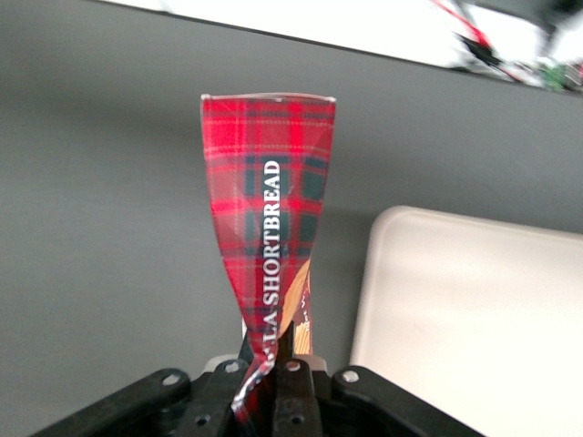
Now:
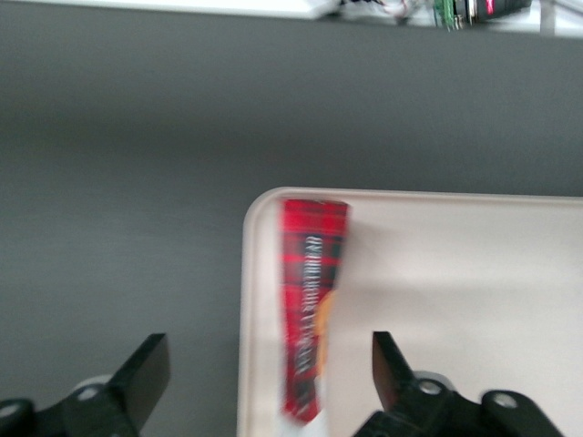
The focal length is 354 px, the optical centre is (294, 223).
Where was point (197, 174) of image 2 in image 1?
[340, 184]
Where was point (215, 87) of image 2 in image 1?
[362, 116]
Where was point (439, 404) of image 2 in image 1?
on the gripper
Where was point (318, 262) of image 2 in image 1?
moved
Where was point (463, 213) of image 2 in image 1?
[534, 241]
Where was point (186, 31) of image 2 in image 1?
[345, 65]
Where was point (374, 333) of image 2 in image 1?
on the gripper
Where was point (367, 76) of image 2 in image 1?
[480, 123]
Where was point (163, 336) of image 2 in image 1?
on the gripper
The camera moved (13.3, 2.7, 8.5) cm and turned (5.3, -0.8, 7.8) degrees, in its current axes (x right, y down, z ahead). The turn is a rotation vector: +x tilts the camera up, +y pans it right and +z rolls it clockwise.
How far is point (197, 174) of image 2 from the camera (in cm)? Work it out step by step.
Same point in image 1: (340, 184)
Lens distortion: small
Without the rotation = (340, 184) rotated by (-5.3, 0.8, -7.8) degrees = (341, 211)
Disparity in x = 341 − 197 = 144 px
Pixels from centre = 341 − 294 = 47 px
Depth = (focal length × move right − pixels from centre × move ahead) ÷ disparity = (354 × 13.3 − 47 × 8.5) ÷ 144 = (4708.2 − 399.5) ÷ 144 = 4308.7 ÷ 144 = 29.9 cm
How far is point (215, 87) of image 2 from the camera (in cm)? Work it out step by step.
Same point in image 1: (362, 116)
Lens distortion: small
Without the rotation = (362, 116) rotated by (-5.3, 0.8, -7.8) degrees = (353, 142)
Disparity in x = 353 − 215 = 138 px
Pixels from centre = 353 − 294 = 59 px
Depth = (focal length × move right − pixels from centre × move ahead) ÷ disparity = (354 × 13.3 − 59 × 8.5) ÷ 138 = (4708.2 − 501.5) ÷ 138 = 4206.7 ÷ 138 = 30.5 cm
